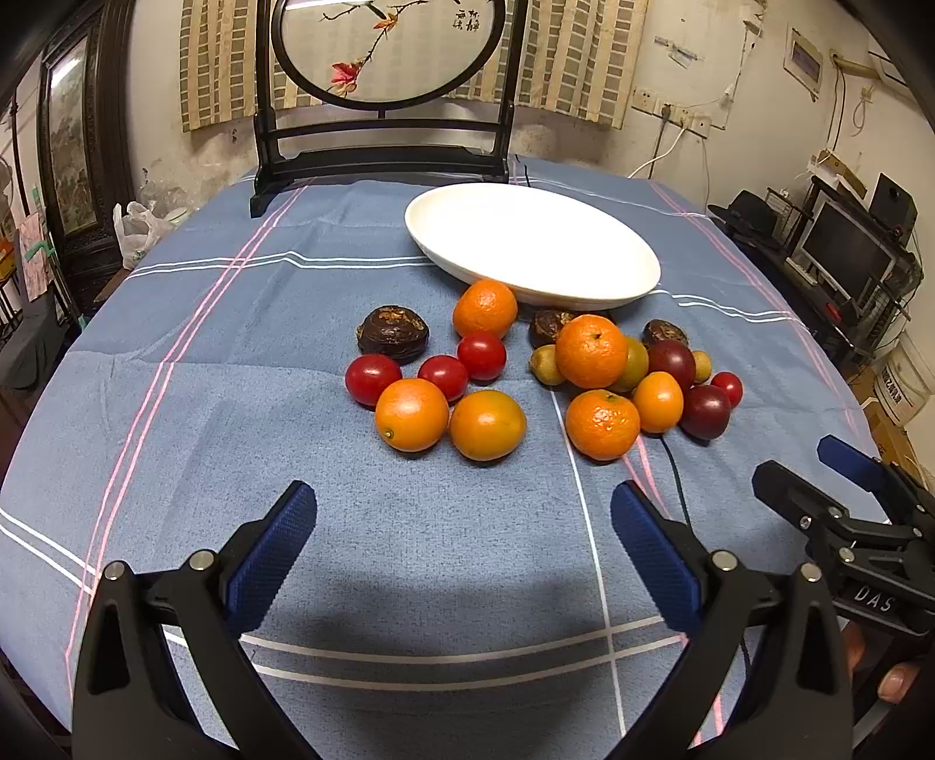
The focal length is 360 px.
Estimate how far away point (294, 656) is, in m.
0.11
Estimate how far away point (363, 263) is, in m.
0.31
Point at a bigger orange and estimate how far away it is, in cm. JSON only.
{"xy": [589, 346], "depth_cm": 18.6}
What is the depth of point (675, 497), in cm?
18.1
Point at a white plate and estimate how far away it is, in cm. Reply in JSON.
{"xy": [560, 252], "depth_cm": 34.7}
